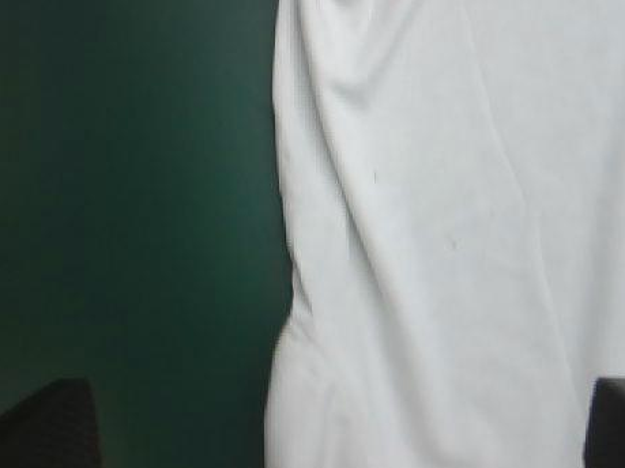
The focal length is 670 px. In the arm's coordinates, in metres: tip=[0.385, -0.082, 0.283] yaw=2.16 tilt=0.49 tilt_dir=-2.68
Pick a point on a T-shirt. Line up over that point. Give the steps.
T-shirt: at (522, 270)
Where the gripper would land: (315, 366)
Error right in the picture ≈ 0.104 m
Error up in the picture ≈ 0.045 m
Picture right, in the arm's axes = (cos(yaw), sin(yaw)) = (cos(2.16), sin(2.16)) = (-0.556, 0.831)
Picture up, in the arm's axes = (-sin(yaw), cos(yaw)) = (-0.831, -0.556)
Move = error right * picture right + error up * picture up = 0.104 * (-0.556, 0.831) + 0.045 * (-0.831, -0.556) = (-0.095, 0.061) m
Target = tip + move = (0.385, -0.082) + (-0.095, 0.061) = (0.290, -0.021) m
Distance to move = sqrt((-0.095)^2 + 0.061^2) = 0.113 m
Lined up to begin with (within 0.02 m)? 0.113 >= 0.02, so no
